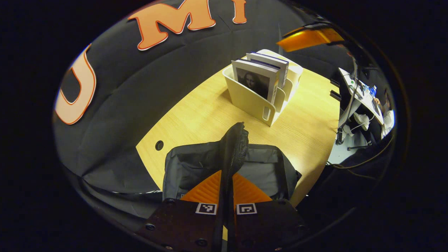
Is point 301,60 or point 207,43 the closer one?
point 207,43

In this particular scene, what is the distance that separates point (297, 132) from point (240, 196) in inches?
16.83

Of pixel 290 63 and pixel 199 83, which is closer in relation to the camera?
pixel 290 63

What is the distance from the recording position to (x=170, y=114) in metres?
0.564

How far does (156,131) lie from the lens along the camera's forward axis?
52.1cm

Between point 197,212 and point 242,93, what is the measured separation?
0.394m

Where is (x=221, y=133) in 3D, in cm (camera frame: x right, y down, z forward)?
(-1.2, 3.5, 44.8)

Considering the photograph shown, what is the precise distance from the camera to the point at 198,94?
1.963 ft

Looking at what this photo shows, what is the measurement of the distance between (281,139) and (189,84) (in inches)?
21.45

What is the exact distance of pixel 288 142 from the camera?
0.382 metres

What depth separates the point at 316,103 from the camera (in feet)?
1.464

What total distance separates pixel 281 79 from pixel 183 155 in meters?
0.457

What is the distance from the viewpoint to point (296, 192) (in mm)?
275

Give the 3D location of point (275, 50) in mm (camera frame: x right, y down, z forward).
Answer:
(439, -737, 695)

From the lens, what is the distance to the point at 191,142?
45.2 centimetres

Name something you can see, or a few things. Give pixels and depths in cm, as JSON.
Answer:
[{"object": "cream bookshelf", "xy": [251, 100], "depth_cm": 38.3}, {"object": "wooden tabletop", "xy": [210, 115], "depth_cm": 50.8}, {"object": "black schoolbag", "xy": [266, 168], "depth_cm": 32.7}]

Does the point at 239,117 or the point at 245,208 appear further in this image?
the point at 239,117

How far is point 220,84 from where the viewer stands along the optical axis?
2.017 feet
